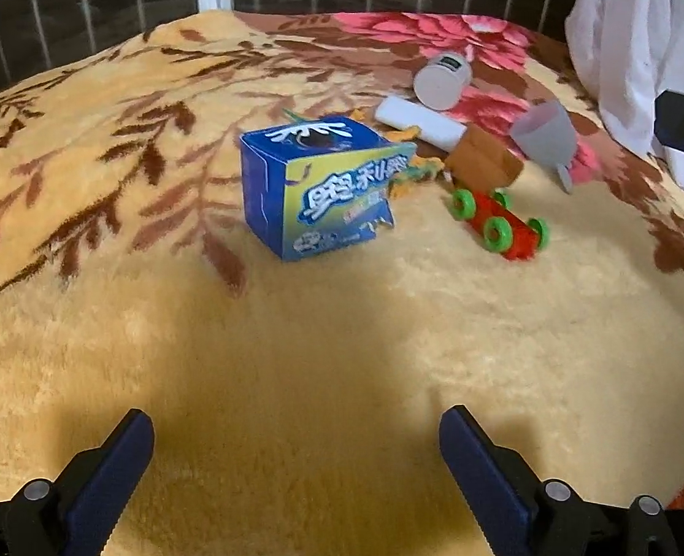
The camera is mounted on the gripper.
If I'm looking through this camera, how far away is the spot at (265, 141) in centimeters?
17.0 cm
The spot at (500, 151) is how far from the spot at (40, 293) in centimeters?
28.2 cm
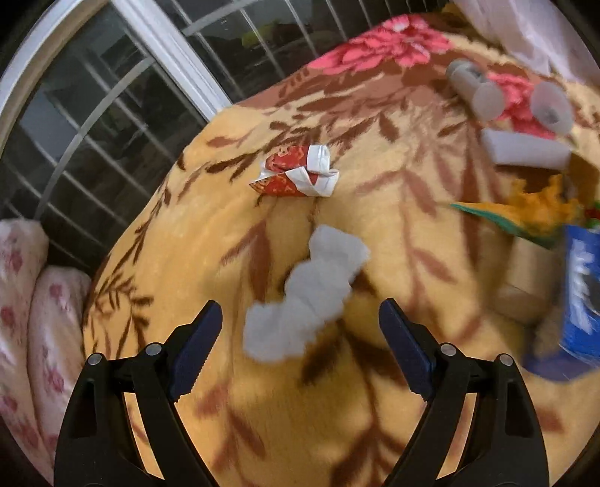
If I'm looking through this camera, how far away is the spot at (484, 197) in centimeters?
13.1 cm
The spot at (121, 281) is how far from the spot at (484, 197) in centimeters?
42.5 cm
